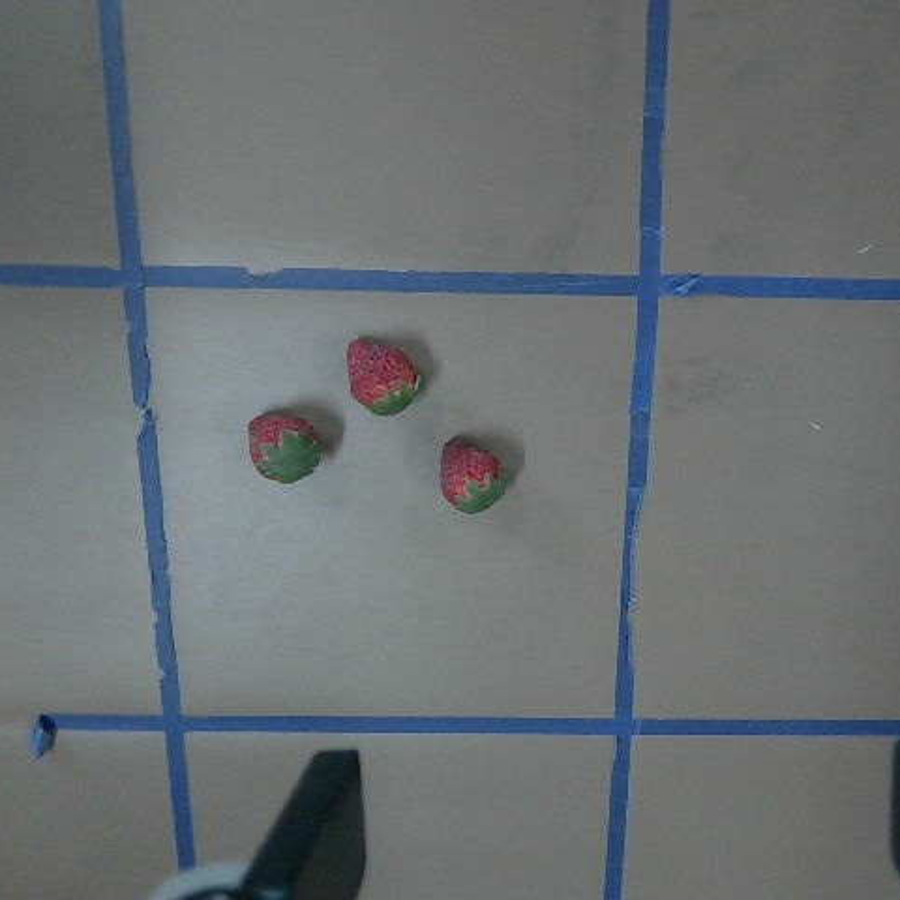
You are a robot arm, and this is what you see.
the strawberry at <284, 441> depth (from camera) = 40.0 centimetres.
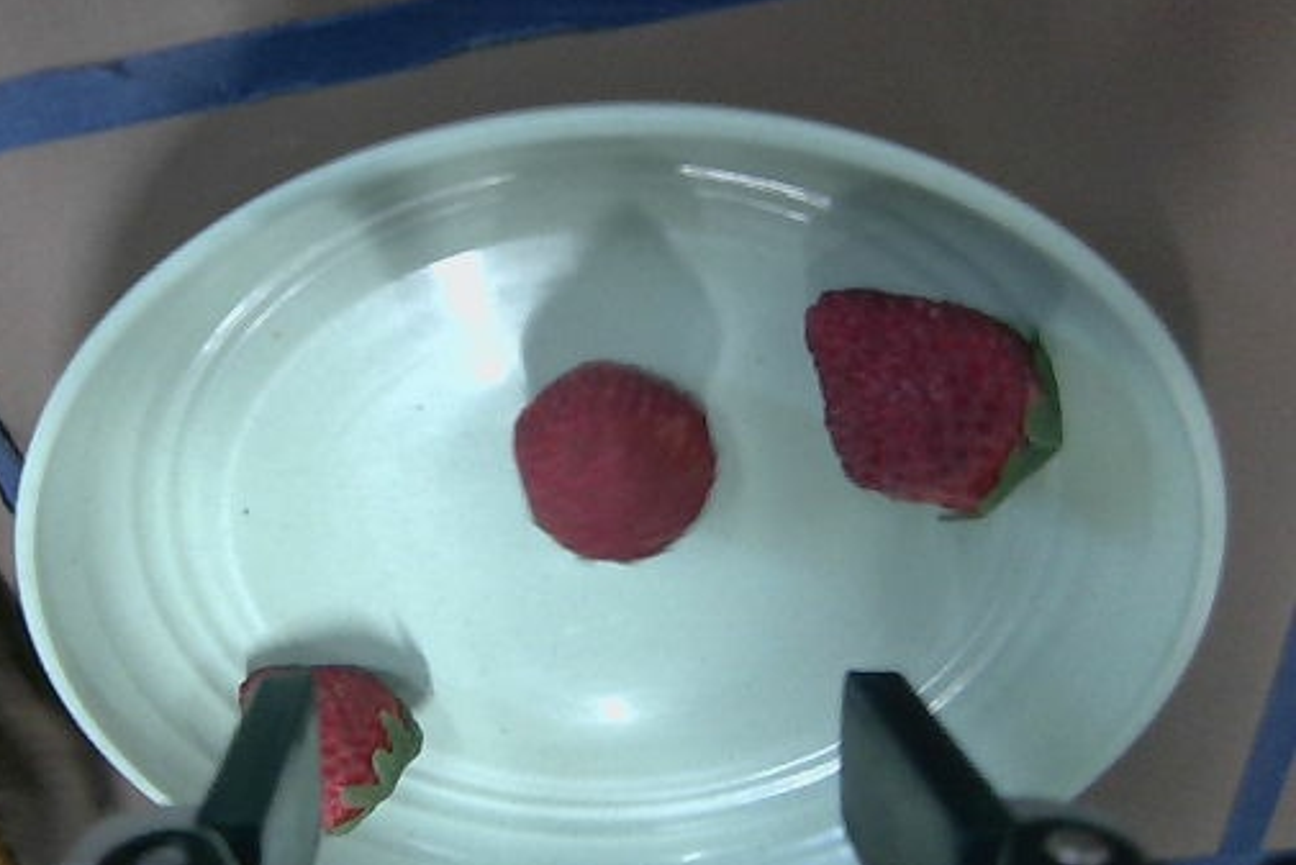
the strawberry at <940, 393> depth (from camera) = 16.7 centimetres.
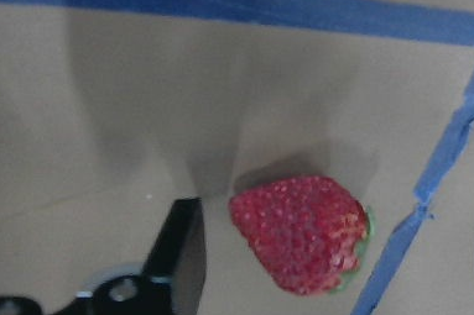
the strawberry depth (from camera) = 14.8 centimetres.
